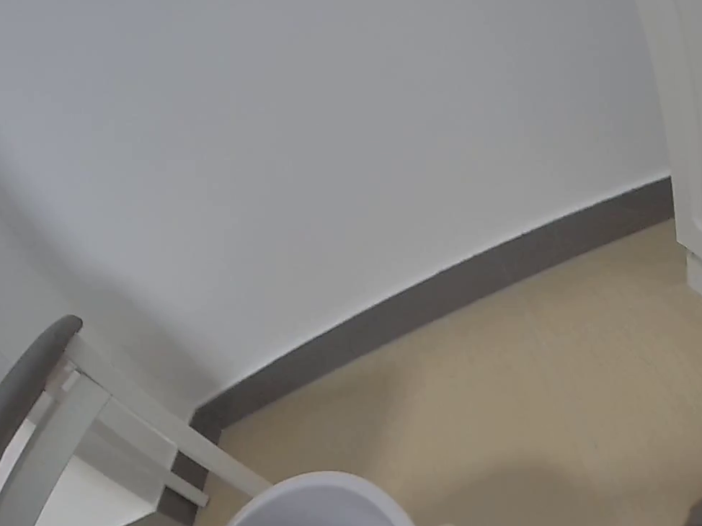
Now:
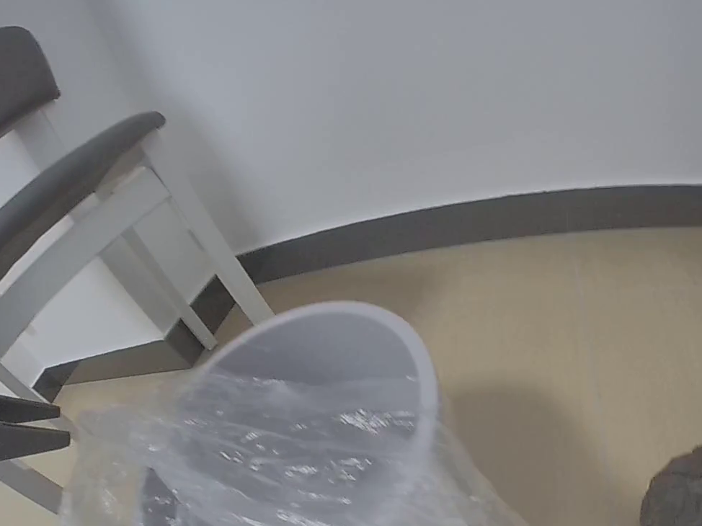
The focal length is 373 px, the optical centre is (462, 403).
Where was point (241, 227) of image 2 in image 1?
[197, 377]
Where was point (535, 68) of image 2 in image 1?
[425, 140]
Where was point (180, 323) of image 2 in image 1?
[166, 489]
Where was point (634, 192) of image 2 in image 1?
[560, 225]
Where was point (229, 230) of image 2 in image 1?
[184, 391]
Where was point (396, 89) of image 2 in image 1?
[300, 205]
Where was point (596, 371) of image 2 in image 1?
[584, 423]
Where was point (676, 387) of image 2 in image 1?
[668, 411]
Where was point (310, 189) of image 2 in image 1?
[252, 324]
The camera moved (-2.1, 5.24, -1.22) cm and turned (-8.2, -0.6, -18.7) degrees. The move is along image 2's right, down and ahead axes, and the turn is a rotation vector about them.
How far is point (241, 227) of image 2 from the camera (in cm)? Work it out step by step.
Same point in image 1: (197, 377)
Lens distortion: too large to triangulate
Estimated depth ≈ 73.7 cm
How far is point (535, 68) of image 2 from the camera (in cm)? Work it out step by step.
Same point in image 1: (425, 140)
Lens distortion: too large to triangulate
Estimated depth ≈ 46.3 cm
